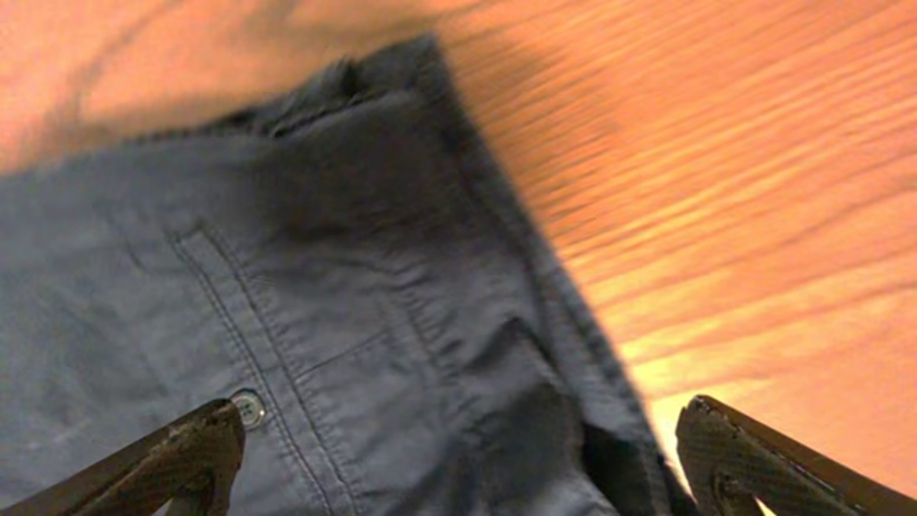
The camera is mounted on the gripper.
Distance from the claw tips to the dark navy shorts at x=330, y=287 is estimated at thirteen centimetres.
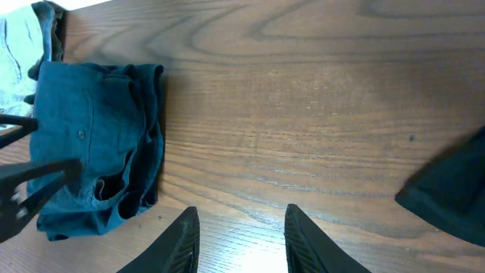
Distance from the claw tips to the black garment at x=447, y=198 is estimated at twenty-one centimetres.
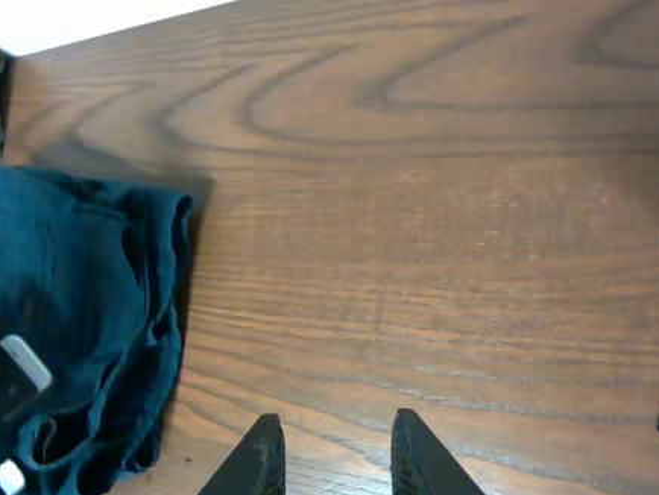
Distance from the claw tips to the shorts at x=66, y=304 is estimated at thirty-two centimetres.
